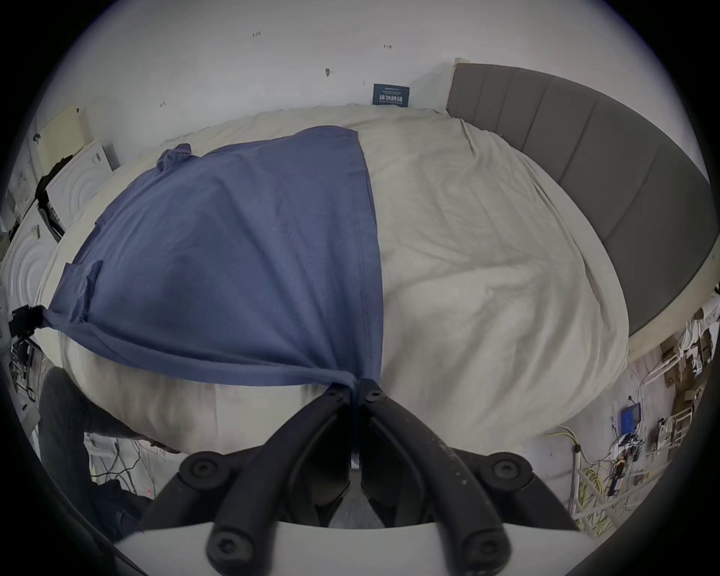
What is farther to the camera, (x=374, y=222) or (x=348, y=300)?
(x=374, y=222)

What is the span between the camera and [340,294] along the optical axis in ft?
0.545

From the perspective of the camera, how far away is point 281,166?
10.42 inches

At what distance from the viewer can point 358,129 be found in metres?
0.405

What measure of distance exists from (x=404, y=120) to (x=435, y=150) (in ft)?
0.816

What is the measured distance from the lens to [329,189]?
0.779 feet

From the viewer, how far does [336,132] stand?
0.352m

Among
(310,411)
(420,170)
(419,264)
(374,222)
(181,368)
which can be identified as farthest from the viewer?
(420,170)

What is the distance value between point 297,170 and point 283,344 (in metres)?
0.239

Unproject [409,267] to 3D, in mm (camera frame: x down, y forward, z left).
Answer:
(-19, 190, -45)

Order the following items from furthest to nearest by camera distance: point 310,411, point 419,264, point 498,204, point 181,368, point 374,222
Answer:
1. point 498,204
2. point 374,222
3. point 419,264
4. point 181,368
5. point 310,411

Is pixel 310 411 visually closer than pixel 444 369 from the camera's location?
Yes

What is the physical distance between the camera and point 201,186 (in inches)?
9.41

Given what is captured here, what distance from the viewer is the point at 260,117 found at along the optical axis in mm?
600

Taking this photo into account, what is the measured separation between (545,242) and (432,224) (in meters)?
0.180

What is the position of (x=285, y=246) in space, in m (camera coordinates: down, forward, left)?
(-0.038, 0.184, 0.068)

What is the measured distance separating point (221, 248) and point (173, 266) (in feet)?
0.199

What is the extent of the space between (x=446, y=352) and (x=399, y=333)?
0.129 feet

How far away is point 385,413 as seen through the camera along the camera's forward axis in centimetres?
7.3

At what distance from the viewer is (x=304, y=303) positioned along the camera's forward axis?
15.8 cm

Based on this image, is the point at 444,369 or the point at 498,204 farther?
the point at 498,204

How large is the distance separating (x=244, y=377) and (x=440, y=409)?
13.9 centimetres

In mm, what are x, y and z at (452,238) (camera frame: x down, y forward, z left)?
(-55, 218, -102)
